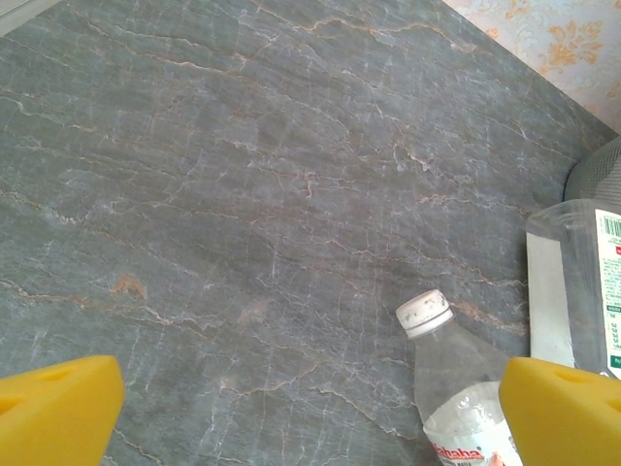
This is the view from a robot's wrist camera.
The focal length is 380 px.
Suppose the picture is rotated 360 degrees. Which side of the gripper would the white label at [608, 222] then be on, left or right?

Right.

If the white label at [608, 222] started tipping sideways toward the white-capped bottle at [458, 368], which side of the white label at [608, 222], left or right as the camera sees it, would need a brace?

Left.

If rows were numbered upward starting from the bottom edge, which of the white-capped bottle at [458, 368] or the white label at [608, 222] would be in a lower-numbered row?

The white-capped bottle.

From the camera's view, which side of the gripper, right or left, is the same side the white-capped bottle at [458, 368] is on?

Right.

